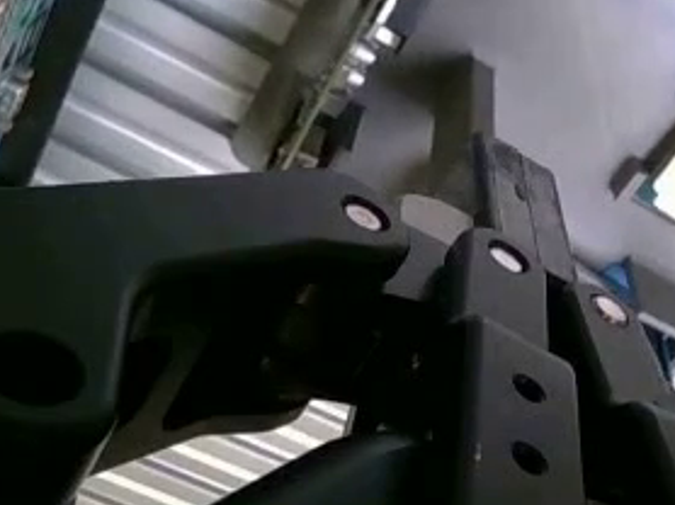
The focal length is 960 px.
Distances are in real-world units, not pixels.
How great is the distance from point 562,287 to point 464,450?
0.163ft

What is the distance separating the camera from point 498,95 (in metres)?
0.368

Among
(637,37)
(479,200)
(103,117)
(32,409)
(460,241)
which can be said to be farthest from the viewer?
(103,117)

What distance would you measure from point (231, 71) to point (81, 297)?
314 mm

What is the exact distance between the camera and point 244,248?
0.096 meters

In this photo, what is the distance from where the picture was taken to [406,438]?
0.088 meters

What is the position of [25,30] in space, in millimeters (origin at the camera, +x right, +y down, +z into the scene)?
(-105, -76, 341)

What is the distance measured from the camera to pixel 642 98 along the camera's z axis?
0.361 meters

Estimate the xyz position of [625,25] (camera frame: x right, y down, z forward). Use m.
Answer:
(0.108, -0.085, 0.346)

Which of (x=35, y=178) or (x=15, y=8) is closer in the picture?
(x=15, y=8)

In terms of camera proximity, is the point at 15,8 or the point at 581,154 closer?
the point at 15,8

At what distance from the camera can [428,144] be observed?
0.384 m

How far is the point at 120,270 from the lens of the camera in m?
0.086

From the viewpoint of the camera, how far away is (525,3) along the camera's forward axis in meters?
0.347

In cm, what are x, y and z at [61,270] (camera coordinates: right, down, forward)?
(-2.2, 0.1, 8.3)

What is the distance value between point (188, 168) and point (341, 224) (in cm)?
31.6

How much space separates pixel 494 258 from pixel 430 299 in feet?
0.033

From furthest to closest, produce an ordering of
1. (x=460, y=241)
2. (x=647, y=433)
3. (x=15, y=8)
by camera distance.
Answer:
(x=15, y=8) > (x=460, y=241) > (x=647, y=433)

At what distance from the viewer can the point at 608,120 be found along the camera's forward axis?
36.8 cm

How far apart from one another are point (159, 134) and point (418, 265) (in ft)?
0.995

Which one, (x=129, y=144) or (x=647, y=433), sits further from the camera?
(x=129, y=144)

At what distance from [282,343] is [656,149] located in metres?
0.298

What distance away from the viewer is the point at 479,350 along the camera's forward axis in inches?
3.62
